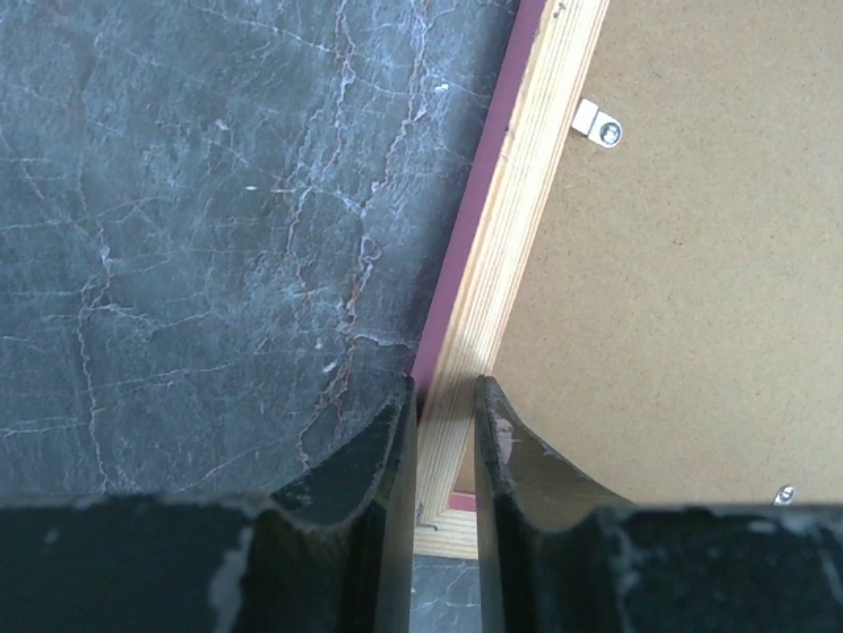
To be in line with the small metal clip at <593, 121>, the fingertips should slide 39 millimeters right.
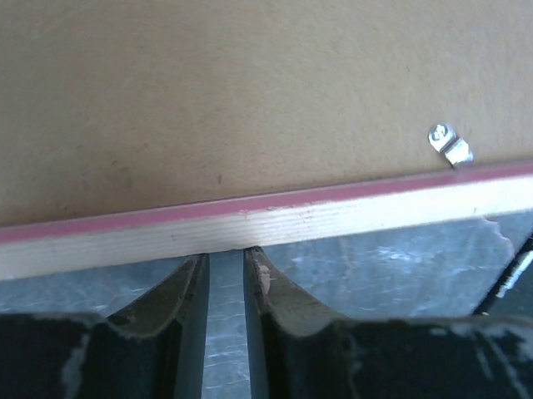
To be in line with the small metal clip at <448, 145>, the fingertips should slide 89 millimeters right.
